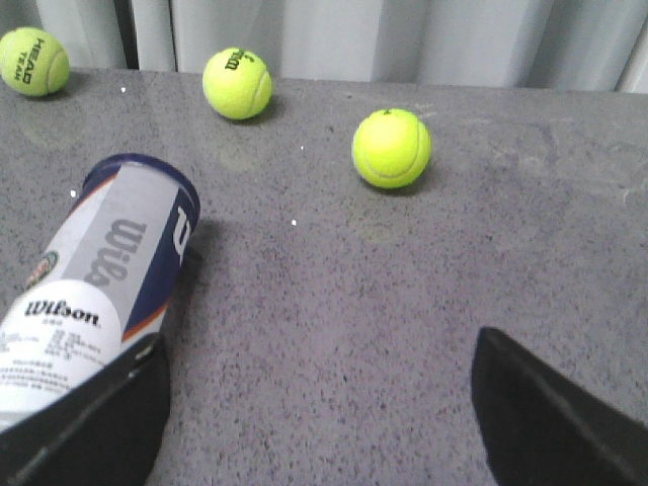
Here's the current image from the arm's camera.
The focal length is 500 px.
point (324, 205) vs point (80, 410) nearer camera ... Point (80, 410).
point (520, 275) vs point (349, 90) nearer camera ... Point (520, 275).
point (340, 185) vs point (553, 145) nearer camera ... Point (340, 185).
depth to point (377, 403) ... 0.291 meters.
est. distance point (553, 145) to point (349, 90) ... 0.229 meters.
